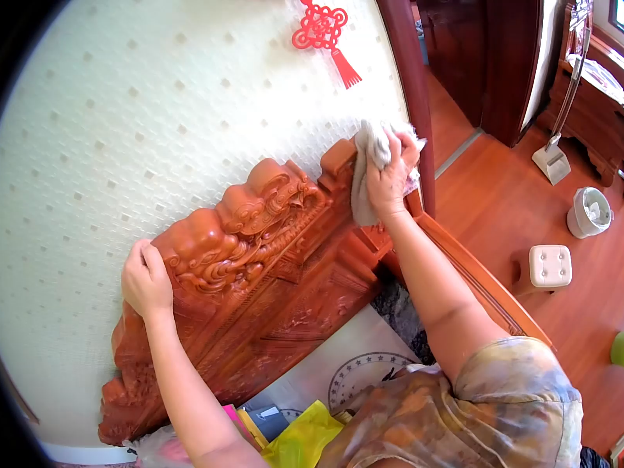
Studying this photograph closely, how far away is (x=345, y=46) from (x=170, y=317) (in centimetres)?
43.0

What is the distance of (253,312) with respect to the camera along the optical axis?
448mm

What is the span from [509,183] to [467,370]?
1.437m

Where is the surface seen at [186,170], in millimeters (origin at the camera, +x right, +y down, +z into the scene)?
(-176, -87, 292)

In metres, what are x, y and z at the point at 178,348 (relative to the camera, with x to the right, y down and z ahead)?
(-0.168, 0.134, 0.235)

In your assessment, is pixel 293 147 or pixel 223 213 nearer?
pixel 223 213

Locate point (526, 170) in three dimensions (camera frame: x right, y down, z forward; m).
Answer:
(1.350, -0.442, 1.037)

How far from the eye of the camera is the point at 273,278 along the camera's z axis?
1.381 feet

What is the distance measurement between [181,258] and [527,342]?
1.292 ft

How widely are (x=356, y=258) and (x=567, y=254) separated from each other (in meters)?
1.102

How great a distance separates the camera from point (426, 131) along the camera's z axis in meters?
0.505

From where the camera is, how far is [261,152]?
1.138 feet

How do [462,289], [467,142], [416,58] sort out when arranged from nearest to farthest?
[462,289], [416,58], [467,142]

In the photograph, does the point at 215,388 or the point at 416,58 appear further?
the point at 215,388

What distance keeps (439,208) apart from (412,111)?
2.994ft

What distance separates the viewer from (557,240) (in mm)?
850

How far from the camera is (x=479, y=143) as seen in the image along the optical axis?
1.247 metres

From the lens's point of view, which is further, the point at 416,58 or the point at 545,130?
the point at 545,130

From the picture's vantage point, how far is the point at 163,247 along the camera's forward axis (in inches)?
10.28

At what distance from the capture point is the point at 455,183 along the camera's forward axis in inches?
47.74

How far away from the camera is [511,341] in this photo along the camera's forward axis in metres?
0.154

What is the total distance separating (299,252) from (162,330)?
25.9 centimetres

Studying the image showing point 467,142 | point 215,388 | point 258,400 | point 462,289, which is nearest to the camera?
point 462,289
